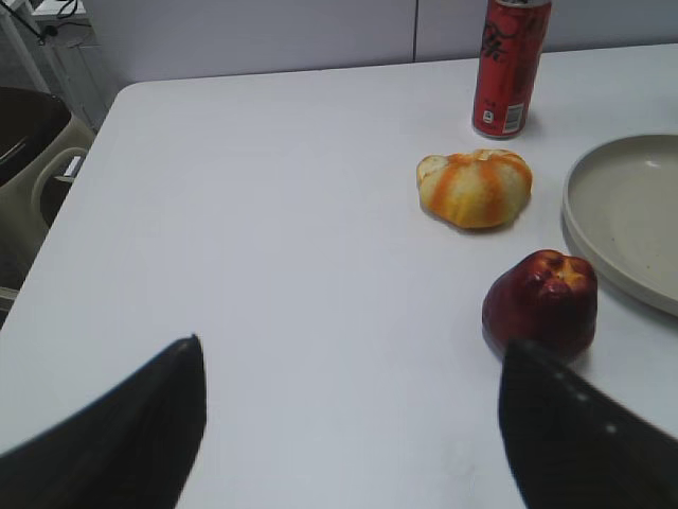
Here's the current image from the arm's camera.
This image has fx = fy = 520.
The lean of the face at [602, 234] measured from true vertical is 77°.
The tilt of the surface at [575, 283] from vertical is 71°.
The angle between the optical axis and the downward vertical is 42°.
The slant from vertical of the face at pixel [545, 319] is 26°.
